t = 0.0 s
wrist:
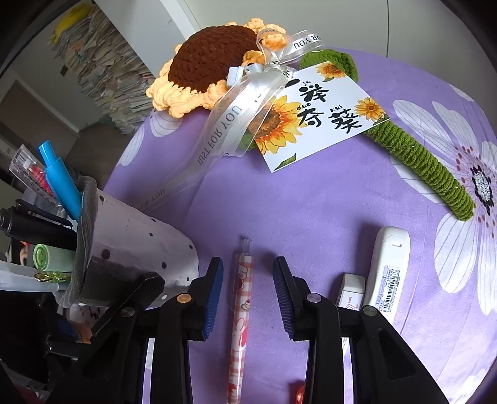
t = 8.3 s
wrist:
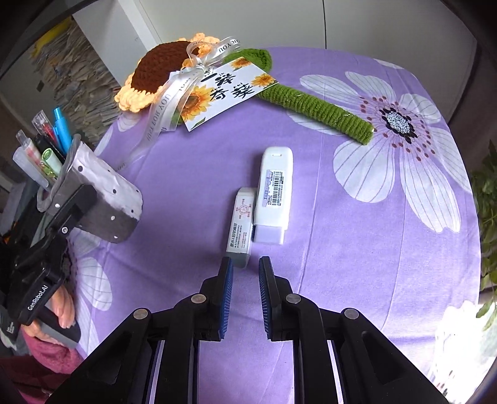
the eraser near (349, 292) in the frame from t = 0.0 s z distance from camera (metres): 0.098
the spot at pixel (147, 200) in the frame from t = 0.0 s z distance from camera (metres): 0.189
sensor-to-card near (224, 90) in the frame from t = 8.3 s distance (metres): 0.183
